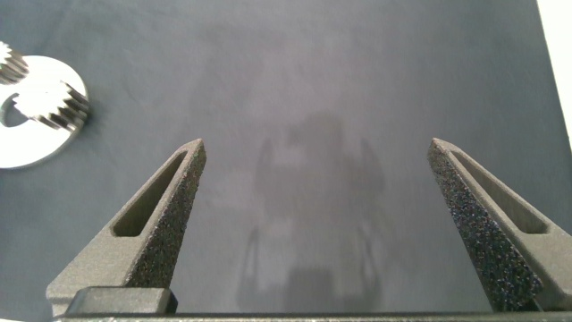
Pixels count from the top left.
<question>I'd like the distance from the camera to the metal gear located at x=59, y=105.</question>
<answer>About 0.294 m.</answer>
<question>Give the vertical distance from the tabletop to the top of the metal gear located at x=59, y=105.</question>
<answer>About 0.038 m.</answer>
